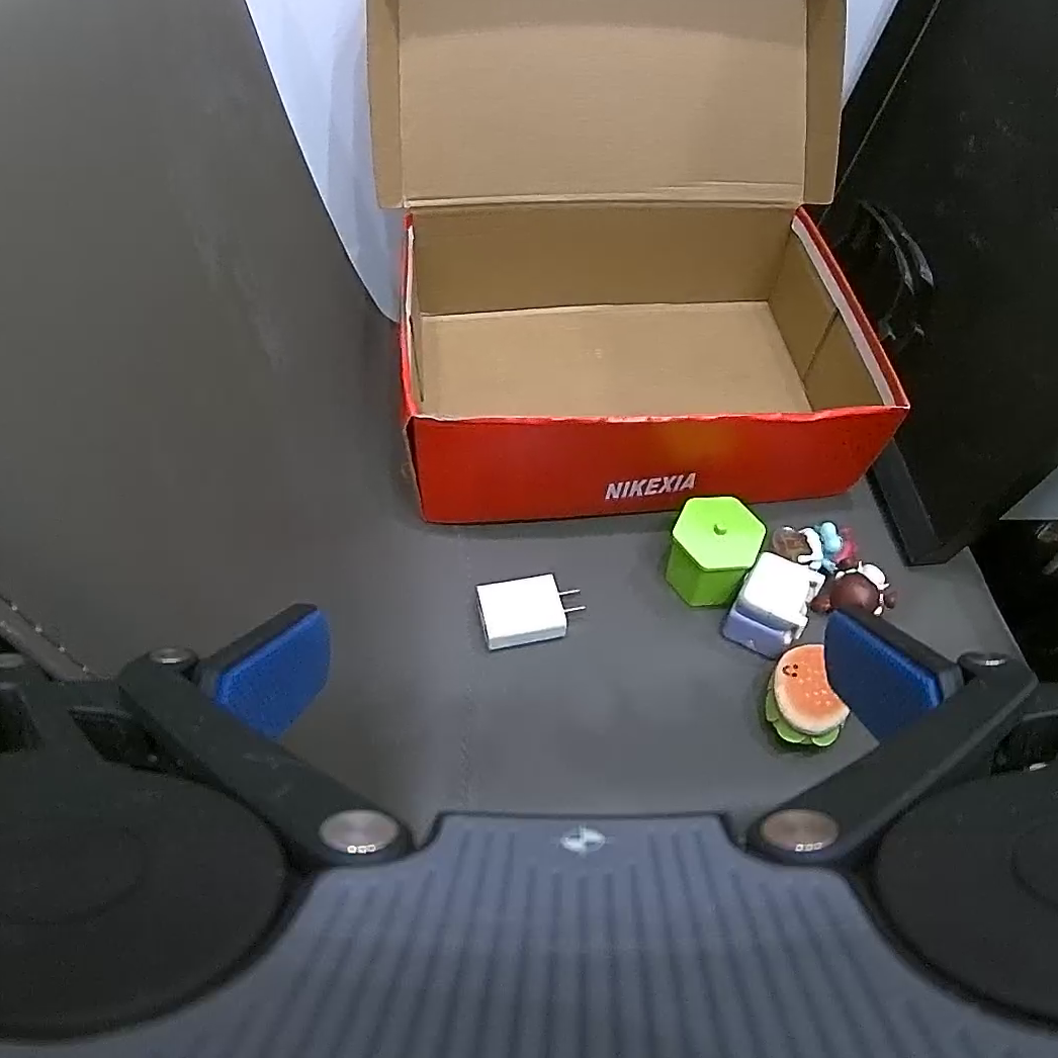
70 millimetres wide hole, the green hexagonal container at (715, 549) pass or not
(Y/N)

Y

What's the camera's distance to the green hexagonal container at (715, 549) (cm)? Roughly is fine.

About 43 centimetres.

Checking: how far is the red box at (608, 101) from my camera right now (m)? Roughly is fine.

I'd say 0.50 metres.

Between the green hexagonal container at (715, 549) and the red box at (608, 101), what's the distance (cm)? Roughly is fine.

Around 31 centimetres, point to point.

